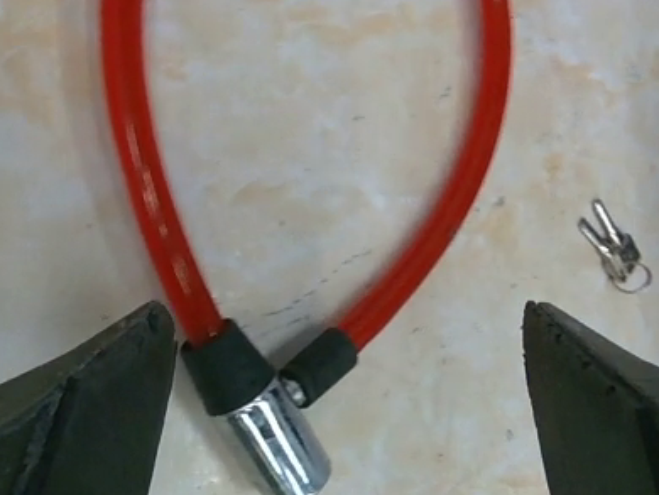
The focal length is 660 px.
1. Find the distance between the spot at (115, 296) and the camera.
201 millimetres
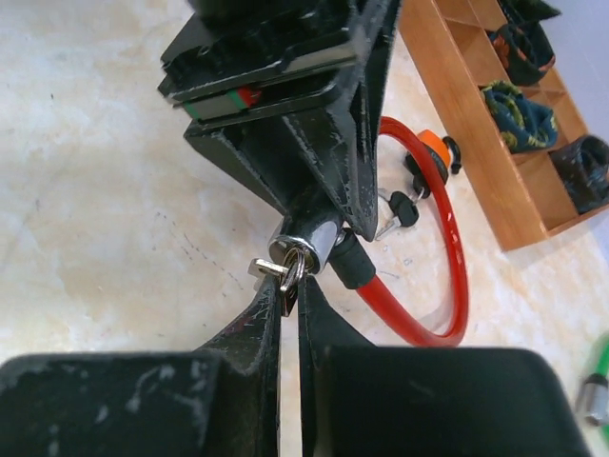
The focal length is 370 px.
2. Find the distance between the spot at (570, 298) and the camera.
435 millimetres
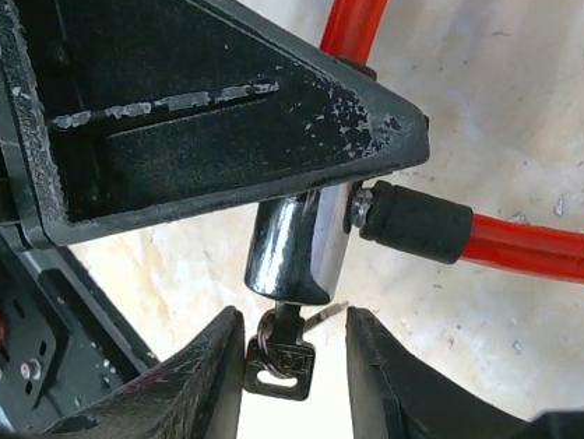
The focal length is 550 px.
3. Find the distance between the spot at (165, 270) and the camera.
280 millimetres
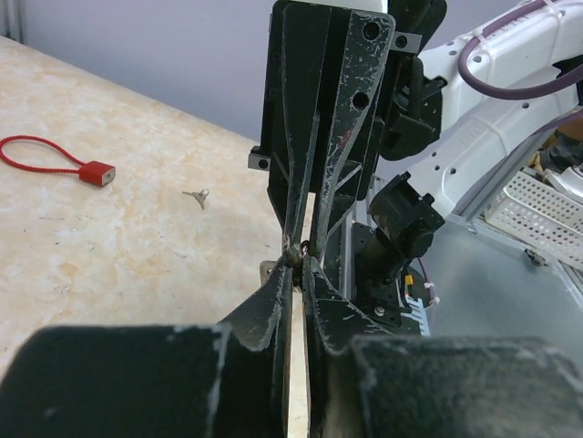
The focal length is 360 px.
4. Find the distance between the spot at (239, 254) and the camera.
469 millimetres
